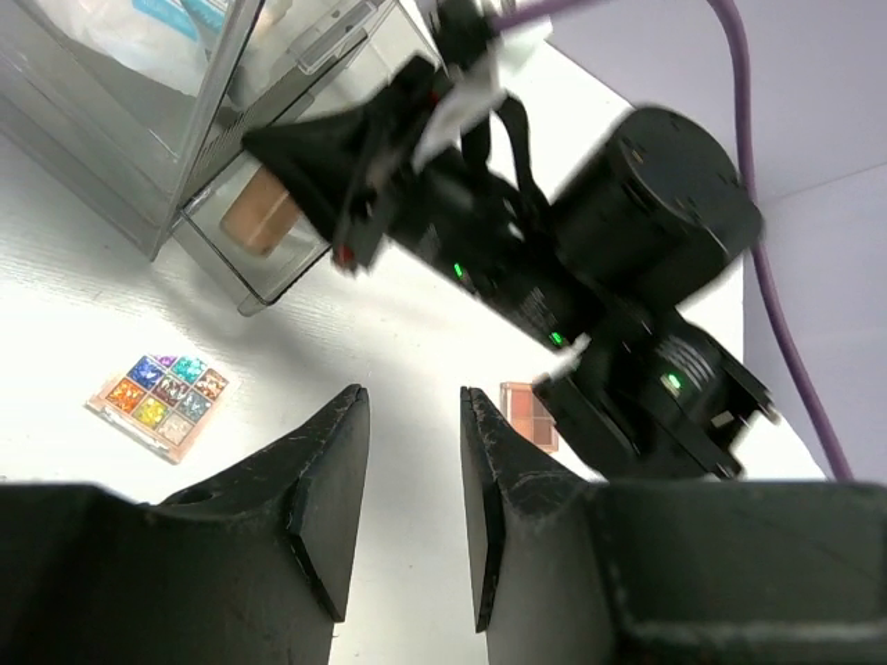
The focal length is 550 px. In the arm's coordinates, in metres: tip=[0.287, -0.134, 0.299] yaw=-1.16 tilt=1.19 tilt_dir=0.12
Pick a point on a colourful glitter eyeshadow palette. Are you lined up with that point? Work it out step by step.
Colourful glitter eyeshadow palette: at (164, 401)
Going straight down, the gripper lands at: (192, 432)
Gap right in the image ≈ -0.021 m
Gap up in the image ≈ 0.020 m
Image right, in the arm's axes = (cos(yaw), sin(yaw)) = (cos(-1.16), sin(-1.16)) = (0.399, -0.917)
Image up, in the arm's axes = (-sin(yaw), cos(yaw)) = (0.917, 0.399)
Move = gap right × image right + gap up × image up = -0.021 × (0.399, -0.917) + 0.020 × (0.917, 0.399) = (0.010, 0.027) m
Target = tip + move = (0.287, -0.134) + (0.010, 0.027) = (0.297, -0.107) m
Length of the move = √(0.010² + 0.027²) = 0.029 m
Lined up (within 0.02 m)? 0.029 ≥ 0.02, so no
